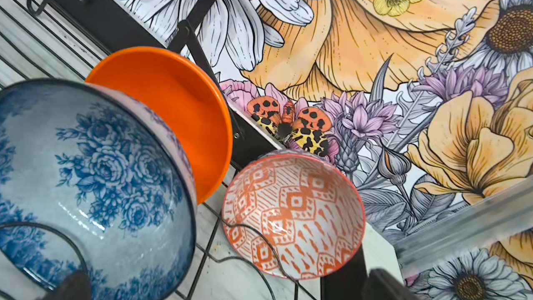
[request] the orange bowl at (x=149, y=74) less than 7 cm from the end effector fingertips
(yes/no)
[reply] no
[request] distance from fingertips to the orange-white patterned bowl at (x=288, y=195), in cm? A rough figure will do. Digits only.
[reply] 18
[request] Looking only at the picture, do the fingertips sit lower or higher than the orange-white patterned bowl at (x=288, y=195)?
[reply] lower
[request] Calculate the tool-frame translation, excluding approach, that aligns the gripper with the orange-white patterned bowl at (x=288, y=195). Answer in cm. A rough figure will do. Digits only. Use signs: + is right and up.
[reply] 6, -9
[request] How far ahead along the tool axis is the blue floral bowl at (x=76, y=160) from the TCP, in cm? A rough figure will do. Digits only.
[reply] 8
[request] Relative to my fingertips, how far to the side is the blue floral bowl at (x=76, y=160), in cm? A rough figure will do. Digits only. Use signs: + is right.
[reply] -9
